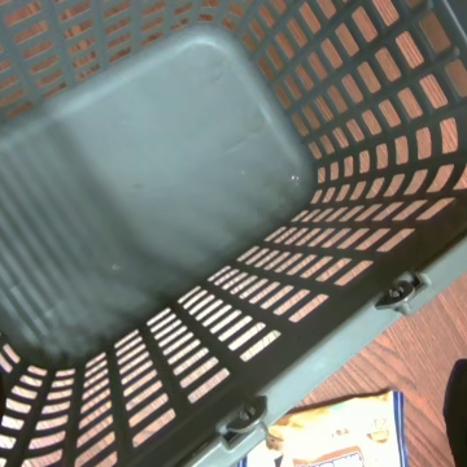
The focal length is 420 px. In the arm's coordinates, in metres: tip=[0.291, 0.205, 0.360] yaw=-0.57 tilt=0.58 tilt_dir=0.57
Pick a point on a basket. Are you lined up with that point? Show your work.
Basket: at (144, 195)
Going straight down, the gripper lands at: (126, 288)
Error right in the image ≈ 0.016 m
Error up in the image ≈ 0.096 m
Image right, in the arm's axes = (cos(yaw), sin(yaw)) = (cos(-0.57), sin(-0.57)) = (0.842, -0.540)
Image up, in the arm's axes = (-sin(yaw), cos(yaw)) = (0.540, 0.842)
Move = error right × image right + error up × image up = 0.016 × (0.842, -0.540) + 0.096 × (0.540, 0.842) = (0.065, 0.072) m
Goal = tip + move = (0.291, 0.205) + (0.065, 0.072) = (0.356, 0.277) m
Distance to move = √(0.065² + 0.072²) = 0.097 m
Lined up (within 0.02 m)? 0.097 ≥ 0.02, so no
